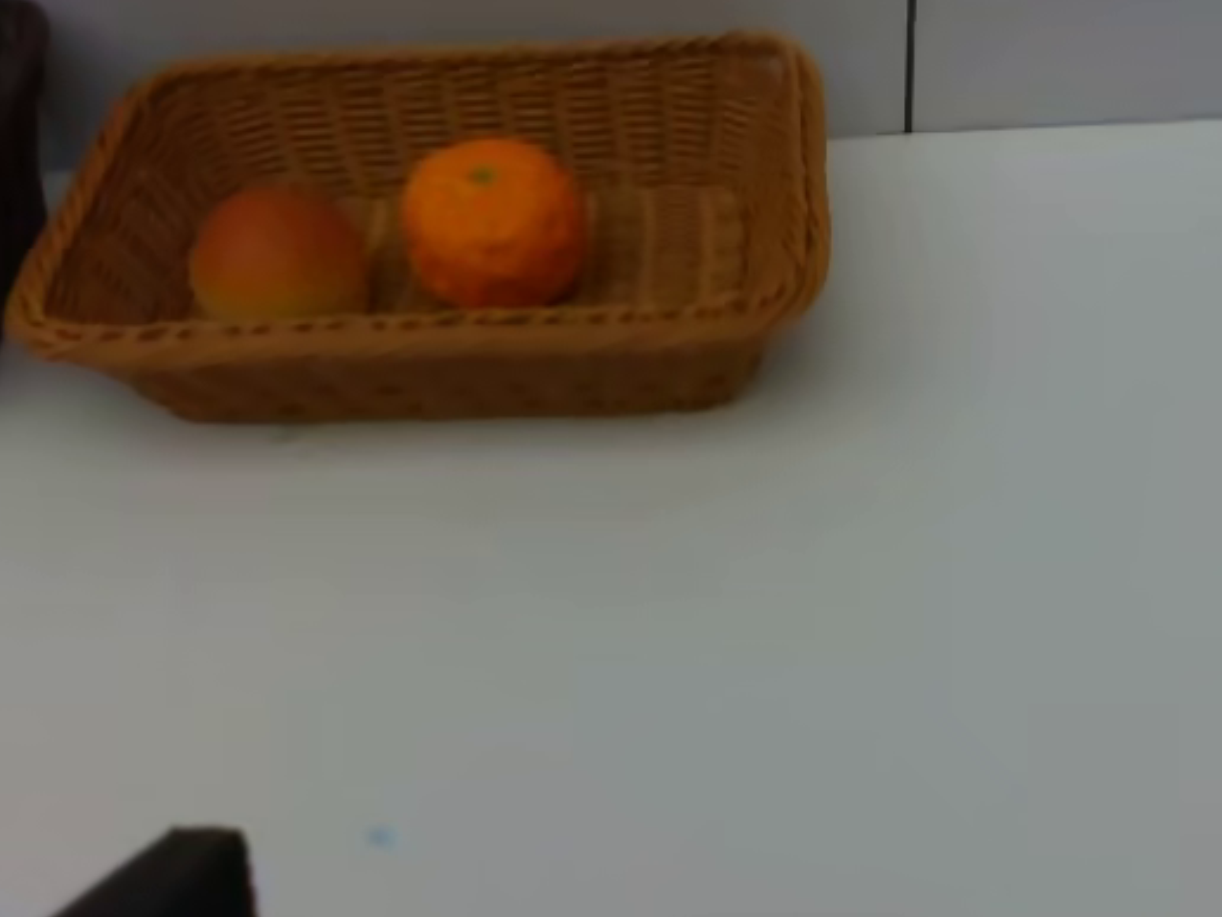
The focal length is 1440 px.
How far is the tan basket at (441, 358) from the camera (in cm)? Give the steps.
Real span ~ 30.4 cm
Opposite edges: (32, 253), (827, 217)
Span in pixels = sqrt((827 - 32)**2 + (253 - 217)**2) = 796 px
Depth = focal length * real span / span in pixels = 1440 * 30.4 / 796 = 55.0 cm
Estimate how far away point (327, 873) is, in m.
0.431
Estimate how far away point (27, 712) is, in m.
0.479
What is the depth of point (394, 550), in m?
0.521
